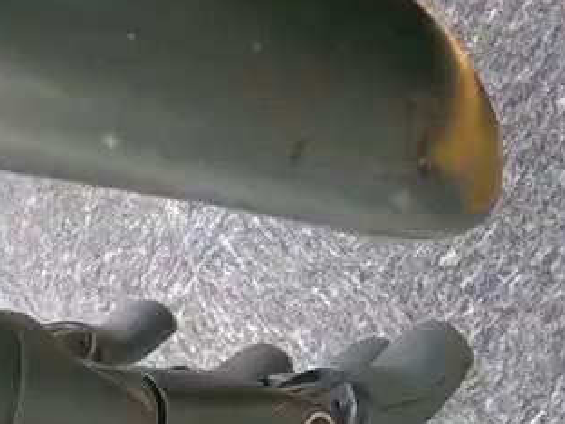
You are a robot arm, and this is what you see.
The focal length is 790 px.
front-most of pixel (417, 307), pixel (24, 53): pixel (24, 53)
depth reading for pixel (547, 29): 599 millimetres
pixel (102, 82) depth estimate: 135 millimetres
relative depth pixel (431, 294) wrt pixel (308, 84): 555 millimetres
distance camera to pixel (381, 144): 152 millimetres
